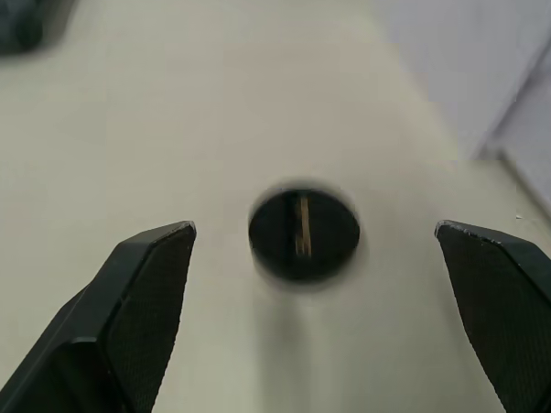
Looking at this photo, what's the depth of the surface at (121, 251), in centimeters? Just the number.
7
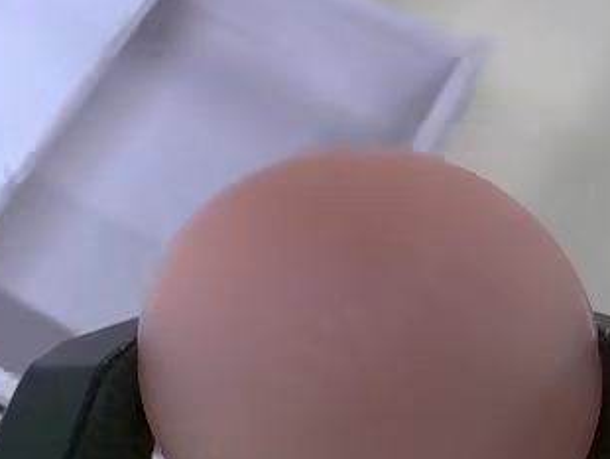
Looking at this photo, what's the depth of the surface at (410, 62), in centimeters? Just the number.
23
